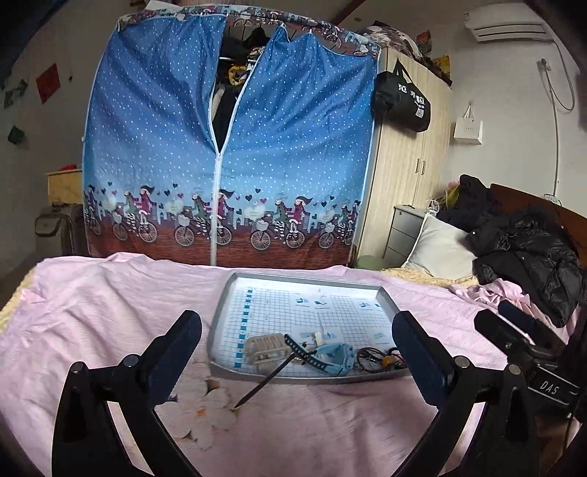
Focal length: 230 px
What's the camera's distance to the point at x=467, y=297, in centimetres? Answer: 57.1 centimetres
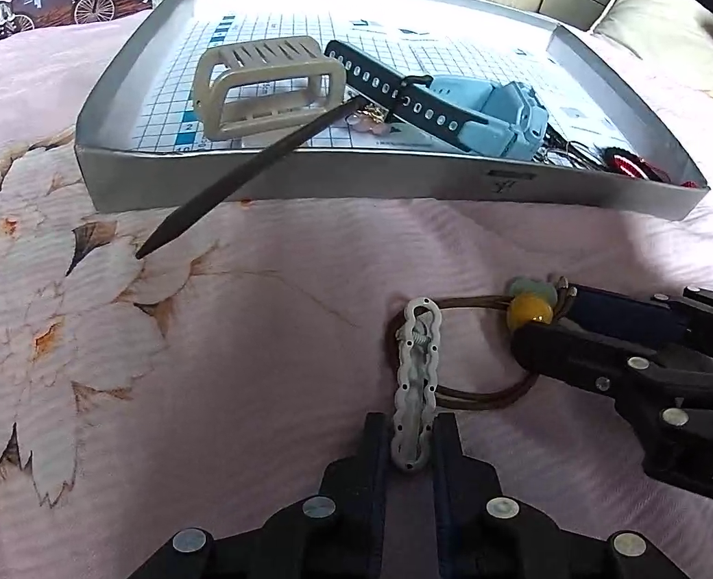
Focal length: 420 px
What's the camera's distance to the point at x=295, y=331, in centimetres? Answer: 13.5 centimetres
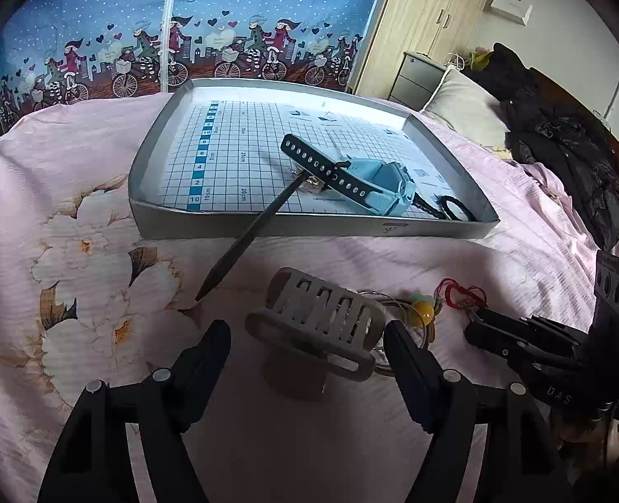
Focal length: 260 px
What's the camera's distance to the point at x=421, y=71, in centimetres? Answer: 87.5 centimetres
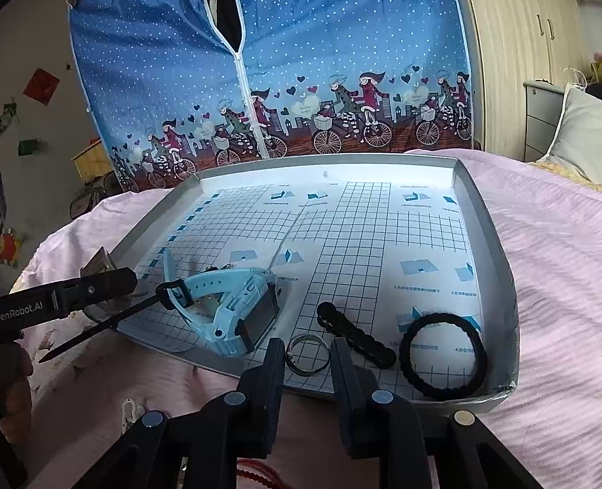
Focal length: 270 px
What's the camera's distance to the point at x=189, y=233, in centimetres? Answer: 29.5 centimetres
